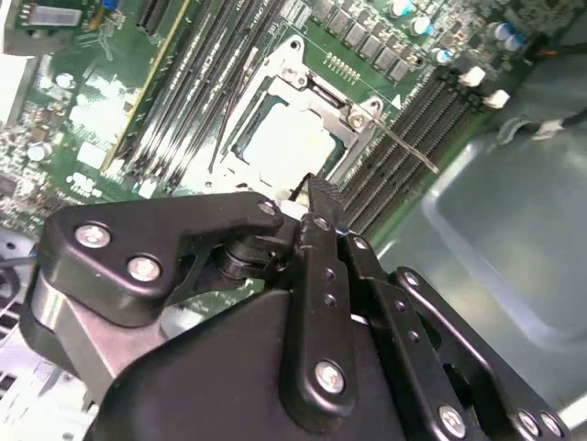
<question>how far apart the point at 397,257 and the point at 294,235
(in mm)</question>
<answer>Roughly 132 mm</answer>
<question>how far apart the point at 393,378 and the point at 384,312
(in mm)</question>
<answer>Roughly 17 mm</answer>
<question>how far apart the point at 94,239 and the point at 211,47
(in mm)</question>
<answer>Roughly 152 mm</answer>
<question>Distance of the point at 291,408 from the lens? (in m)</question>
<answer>Roughly 0.062 m</answer>
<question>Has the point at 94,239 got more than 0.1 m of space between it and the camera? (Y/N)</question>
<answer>N</answer>
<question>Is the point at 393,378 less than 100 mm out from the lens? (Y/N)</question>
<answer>Y</answer>
